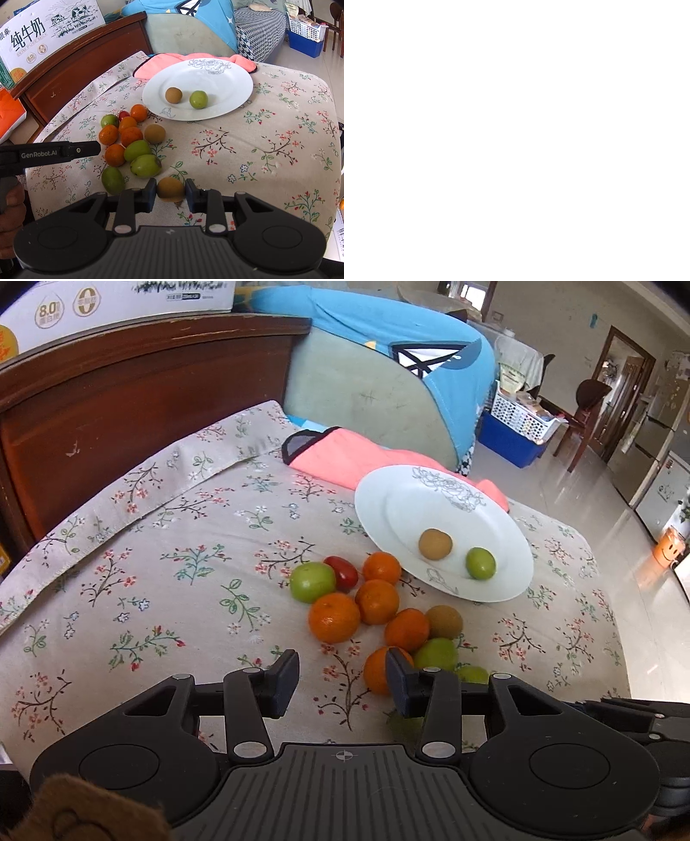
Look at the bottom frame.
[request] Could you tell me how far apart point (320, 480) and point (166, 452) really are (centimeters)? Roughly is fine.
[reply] 18 cm
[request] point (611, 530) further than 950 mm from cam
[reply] yes
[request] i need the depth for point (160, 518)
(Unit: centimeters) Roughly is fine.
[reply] 27 cm
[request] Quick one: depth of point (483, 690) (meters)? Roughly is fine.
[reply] 0.09 m
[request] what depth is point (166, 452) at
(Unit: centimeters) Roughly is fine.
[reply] 28 cm
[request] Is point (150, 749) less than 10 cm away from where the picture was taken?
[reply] yes
